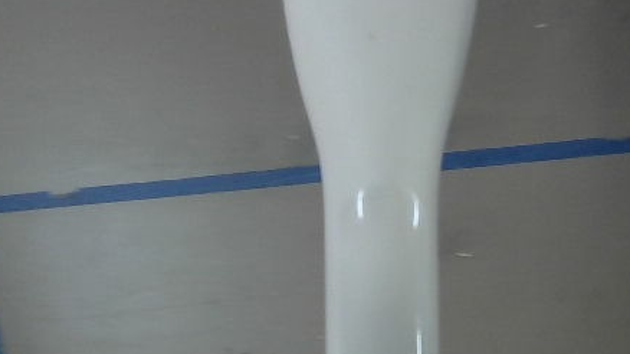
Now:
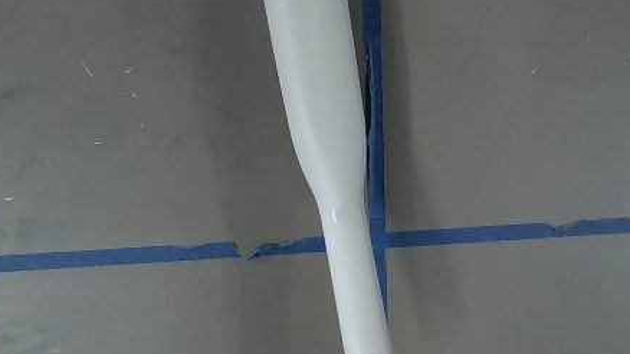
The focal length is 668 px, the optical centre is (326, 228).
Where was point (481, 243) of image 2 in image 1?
out of view
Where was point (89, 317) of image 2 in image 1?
[506, 217]
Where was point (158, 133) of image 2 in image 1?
[607, 11]
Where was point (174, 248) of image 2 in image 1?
[605, 140]
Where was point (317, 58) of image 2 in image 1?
out of view
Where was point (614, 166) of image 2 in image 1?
out of view
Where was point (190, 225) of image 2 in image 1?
[626, 114]
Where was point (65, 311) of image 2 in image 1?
[482, 211]
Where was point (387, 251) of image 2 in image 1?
out of view
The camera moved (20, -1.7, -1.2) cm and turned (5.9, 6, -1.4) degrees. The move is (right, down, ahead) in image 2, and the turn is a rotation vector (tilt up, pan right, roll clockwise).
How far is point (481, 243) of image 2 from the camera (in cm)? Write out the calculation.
Match in image 1: out of view, so can't triangulate
Estimated depth ≈ 40.1 cm
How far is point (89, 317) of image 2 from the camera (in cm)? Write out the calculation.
Match in image 1: (506, 217)
Lens distortion: small
Corrected for the turn = (506, 217) rotated by (-5.9, -6, 1.4) degrees = (433, 289)
Disparity in x = 433 - 89 = 344 px
Pixels from centre = 433 - 326 = 107 px
Depth = (focal length * move right - pixels from centre * move ahead) / disparity = (668 * 20 - 107 * (-1.2)) / 344 = (13360 - (-128.4)) / 344 = 13488.4 / 344 = 39.2 cm
